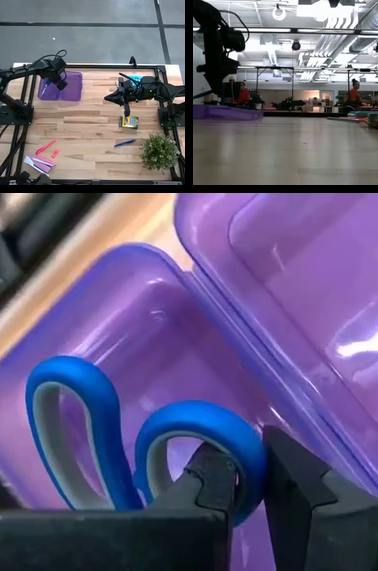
Where along the depth axis is the scissors near x=107, y=440, counting from the camera? I need it in cm. A rough figure will do.
The image puts the scissors near x=107, y=440 at a depth of 12 centimeters.
Where along the depth axis is the spot at x=181, y=254, counting from the camera? I need it in cm. A rough figure will do.
The image puts the spot at x=181, y=254 at a depth of 17 centimeters.
Where along the depth axis is the spot at x=206, y=334, counting from the camera? I need it in cm. A rough figure will do.
The image puts the spot at x=206, y=334 at a depth of 17 centimeters.
Where along the depth axis is the spot at x=124, y=295, counting from the camera? I need it in cm. A rough figure will do.
The image puts the spot at x=124, y=295 at a depth of 18 centimeters.
Where along the depth axis is the spot at x=376, y=286, counting from the camera? I need it in cm. A rough figure will do.
The image puts the spot at x=376, y=286 at a depth of 15 centimeters.
